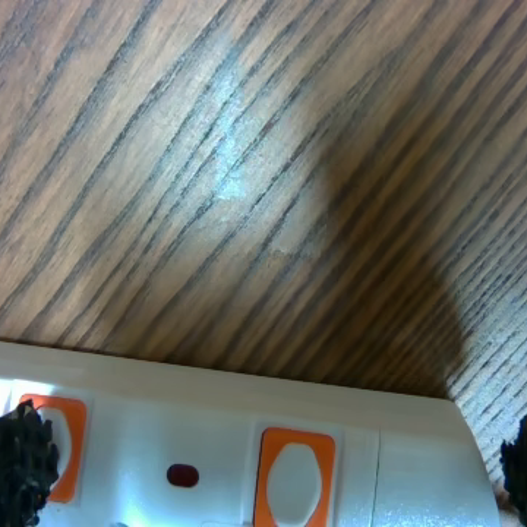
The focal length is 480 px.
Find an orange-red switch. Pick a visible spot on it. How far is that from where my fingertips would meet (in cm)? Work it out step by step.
Where the fingertips would meet: at (286, 435), depth: about 9.5 cm
Orange-red switch: at (296, 472), depth: about 9.8 cm
Ahead = object depth - fingertip depth = 9.8 - 9.5 = 0.3 cm
Right of the fingertips: about 0.2 cm
Down from the fingertips: about 0.9 cm
Distance = sqrt(ahead^2 + right^2 + down^2) = sqrt(0.3^2 + 0.2^2 + 0.9^2) = 1.0 cm
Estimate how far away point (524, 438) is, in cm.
9.2
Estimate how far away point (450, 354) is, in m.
0.114
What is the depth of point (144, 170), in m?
0.109
